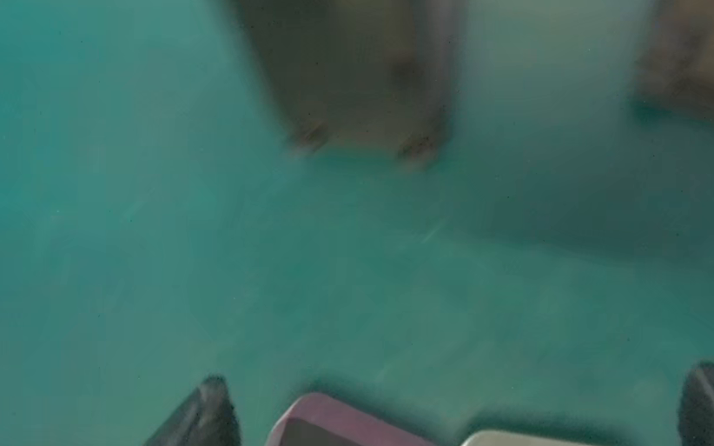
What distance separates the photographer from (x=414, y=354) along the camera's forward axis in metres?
0.262

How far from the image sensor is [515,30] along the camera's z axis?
26.8cm

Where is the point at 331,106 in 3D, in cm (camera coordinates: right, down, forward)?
(-1.0, -4.6, 24.0)

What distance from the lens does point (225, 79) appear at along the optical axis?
0.309m

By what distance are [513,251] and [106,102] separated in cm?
22.6

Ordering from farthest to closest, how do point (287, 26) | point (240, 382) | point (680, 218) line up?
1. point (240, 382)
2. point (680, 218)
3. point (287, 26)

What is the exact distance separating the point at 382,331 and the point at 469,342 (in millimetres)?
38

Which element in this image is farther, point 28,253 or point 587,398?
point 28,253

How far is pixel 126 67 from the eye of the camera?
12.88 inches

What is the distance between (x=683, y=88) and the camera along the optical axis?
226 mm

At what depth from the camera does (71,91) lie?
0.334 metres

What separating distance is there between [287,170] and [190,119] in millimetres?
61

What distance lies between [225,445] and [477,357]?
0.574 feet

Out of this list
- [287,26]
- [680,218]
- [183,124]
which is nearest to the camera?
[287,26]

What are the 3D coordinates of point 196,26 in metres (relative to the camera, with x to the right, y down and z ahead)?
(-0.086, -0.101, 0.319)

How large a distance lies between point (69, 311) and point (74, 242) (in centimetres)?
3.0

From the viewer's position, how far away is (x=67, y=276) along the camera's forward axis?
314 mm

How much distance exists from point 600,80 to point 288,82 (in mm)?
142

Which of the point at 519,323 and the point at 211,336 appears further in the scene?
the point at 211,336

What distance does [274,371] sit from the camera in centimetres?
27.9

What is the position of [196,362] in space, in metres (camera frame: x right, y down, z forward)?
(-0.069, 0.054, 0.289)

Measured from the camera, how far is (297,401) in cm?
27.4

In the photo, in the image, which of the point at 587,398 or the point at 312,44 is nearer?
the point at 312,44
